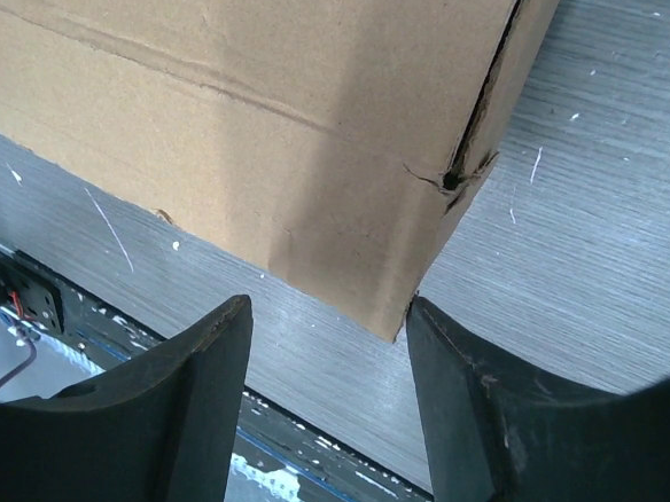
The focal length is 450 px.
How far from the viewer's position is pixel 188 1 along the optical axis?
12.3cm

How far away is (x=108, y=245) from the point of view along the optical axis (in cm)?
38.8

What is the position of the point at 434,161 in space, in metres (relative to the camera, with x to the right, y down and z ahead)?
(0.024, -0.022, 0.109)

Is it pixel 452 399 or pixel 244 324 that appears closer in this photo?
pixel 452 399

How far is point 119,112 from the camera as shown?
155 millimetres

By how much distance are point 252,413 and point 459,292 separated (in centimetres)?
24.6

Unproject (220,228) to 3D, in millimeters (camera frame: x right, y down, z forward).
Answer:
(-39, -8, 155)

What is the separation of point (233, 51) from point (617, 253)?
18.3cm

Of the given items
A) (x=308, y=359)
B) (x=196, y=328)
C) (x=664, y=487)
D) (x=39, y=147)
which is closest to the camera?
(x=664, y=487)

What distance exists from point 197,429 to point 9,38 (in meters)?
0.167

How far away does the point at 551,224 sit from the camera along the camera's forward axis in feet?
0.685

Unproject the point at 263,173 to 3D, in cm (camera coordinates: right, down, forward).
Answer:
(-2.2, -2.3, 13.6)

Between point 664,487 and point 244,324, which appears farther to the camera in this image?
point 244,324

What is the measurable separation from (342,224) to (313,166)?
0.018m

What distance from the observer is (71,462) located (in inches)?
2.12

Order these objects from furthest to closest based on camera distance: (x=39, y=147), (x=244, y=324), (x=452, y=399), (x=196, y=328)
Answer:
(x=39, y=147) > (x=244, y=324) > (x=196, y=328) > (x=452, y=399)

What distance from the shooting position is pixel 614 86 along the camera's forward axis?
173 millimetres

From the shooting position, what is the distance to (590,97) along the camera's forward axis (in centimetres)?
17.8

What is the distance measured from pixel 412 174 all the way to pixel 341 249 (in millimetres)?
33

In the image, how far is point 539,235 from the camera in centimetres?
21.4

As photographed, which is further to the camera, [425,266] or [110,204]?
[110,204]

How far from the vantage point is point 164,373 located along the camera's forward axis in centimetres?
8.2

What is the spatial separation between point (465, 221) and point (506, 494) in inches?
6.76
